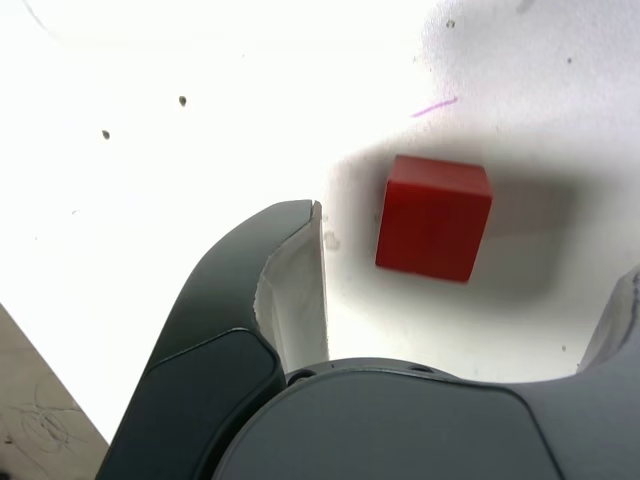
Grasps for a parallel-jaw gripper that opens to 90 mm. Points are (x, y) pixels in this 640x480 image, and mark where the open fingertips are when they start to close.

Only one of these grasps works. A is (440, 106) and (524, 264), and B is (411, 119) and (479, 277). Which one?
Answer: B

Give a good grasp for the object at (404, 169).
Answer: [[364, 197], [499, 220]]

